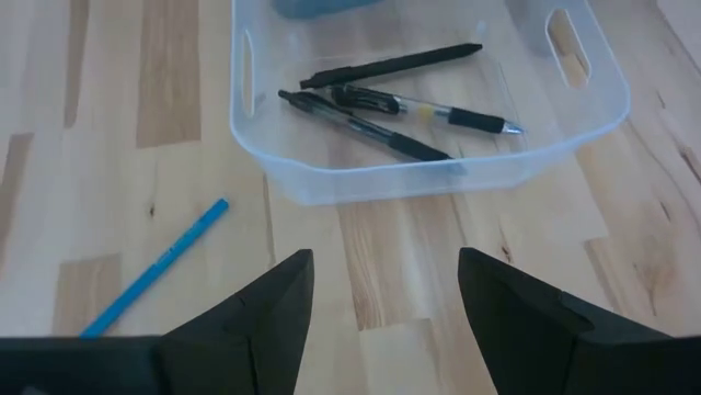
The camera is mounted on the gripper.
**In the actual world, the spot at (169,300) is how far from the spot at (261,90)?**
6.2 inches

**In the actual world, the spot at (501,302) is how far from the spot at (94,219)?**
9.8 inches

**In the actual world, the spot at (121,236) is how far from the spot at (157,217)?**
1.0 inches

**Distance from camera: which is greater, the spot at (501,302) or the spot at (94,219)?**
the spot at (94,219)

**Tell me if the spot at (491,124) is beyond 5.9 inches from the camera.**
yes

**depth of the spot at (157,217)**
9.0 inches

